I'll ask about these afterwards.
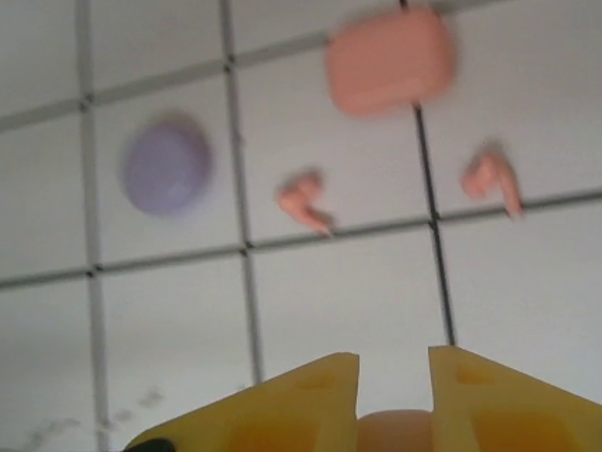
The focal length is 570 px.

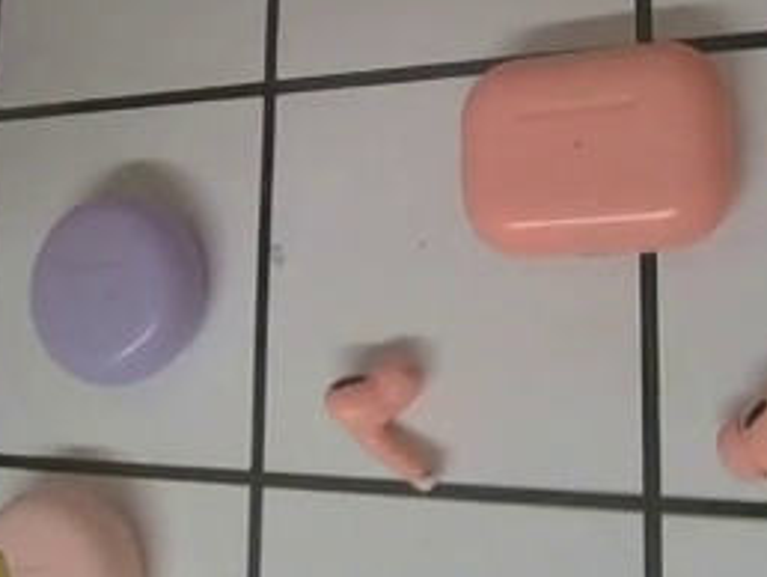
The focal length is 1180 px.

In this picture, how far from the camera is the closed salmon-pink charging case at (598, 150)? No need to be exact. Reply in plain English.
About 25 cm.
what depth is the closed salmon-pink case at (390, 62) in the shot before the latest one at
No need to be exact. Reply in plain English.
Somewhere near 25 cm.
